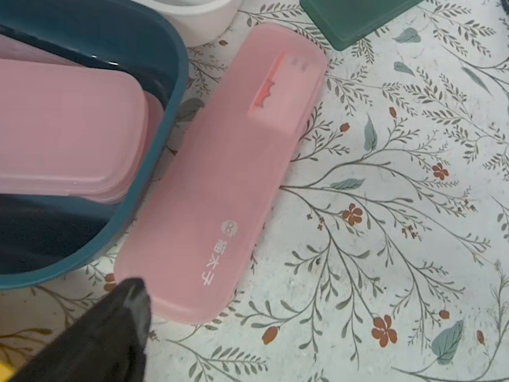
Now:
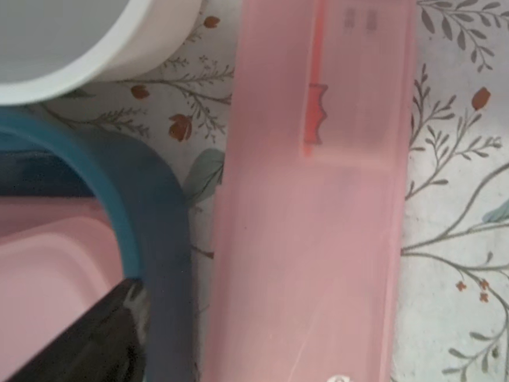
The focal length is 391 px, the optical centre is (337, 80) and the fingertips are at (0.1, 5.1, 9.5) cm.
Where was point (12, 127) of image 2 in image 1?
[145, 11]
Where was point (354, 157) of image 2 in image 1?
[276, 122]
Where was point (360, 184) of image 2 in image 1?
[272, 139]
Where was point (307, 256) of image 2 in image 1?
[230, 166]
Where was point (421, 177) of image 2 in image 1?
[305, 153]
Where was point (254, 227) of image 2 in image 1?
[208, 140]
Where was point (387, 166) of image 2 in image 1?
[290, 134]
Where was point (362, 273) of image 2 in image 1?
[255, 187]
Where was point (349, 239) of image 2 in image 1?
[257, 164]
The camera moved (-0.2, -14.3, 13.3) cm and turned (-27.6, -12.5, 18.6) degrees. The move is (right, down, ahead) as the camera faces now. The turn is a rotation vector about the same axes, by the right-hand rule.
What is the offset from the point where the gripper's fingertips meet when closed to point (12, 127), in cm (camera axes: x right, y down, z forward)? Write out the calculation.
Same point in image 1: (145, 11)
Lens distortion: small
Corrected for the turn = (145, 11) rotated by (27.6, 12.5, -18.6) degrees = (173, -134)
Shift in y = -134 − 127 = -261 px
Pixels from centre = -134 − 80 = -214 px
Depth = (focal length × move down − pixels from centre × move ahead) ÷ shift = (391 × (-14.3) − (-214) × 13.3) ÷ (-261) = (-5591.3 − (-2846.2)) ÷ (-261) = -2745.1 ÷ (-261) = 10.5 cm
Right of the camera = (x − centre x) × depth ÷ focal length = (12 − 337) × 10.5 ÷ 391 = -8.7 cm
Down from the camera = (y − centre y) × depth ÷ focal length = (127 − 80) × 10.5 ÷ 391 = 1.3 cm
From the fingertips = (right, down, depth) − fingertips = (-8.7, 1.3, 10.5) − (0.1, 5.1, 9.5) = (-8.8, -3.8, 1.0) cm
If I closed now, would that point be between the fingertips? no
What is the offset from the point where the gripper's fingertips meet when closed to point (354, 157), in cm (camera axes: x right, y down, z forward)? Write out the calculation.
Same point in image 1: (276, 122)
Lens distortion: small
Corrected for the turn = (276, 122) rotated by (27.6, 12.5, -18.6) degrees = (346, -66)
Shift in y = -66 − 157 = -223 px
Pixels from centre = -66 − 80 = -146 px
Depth = (focal length × move down − pixels from centre × move ahead) ÷ shift = (391 × (-14.3) − (-146) × 13.3) ÷ (-223) = (-5591.3 − (-1941.8)) ÷ (-223) = -3649.5 ÷ (-223) = 16.4 cm
Right of the camera ≈ 0.7 cm
Down from the camera ≈ 3.0 cm
From the fingertips = (right, down, depth) − fingertips = (0.7, 3.0, 16.4) − (0.1, 5.1, 9.5) = (0.6, -2.1, 6.9) cm
If I closed now, would that point be between the fingertips? no
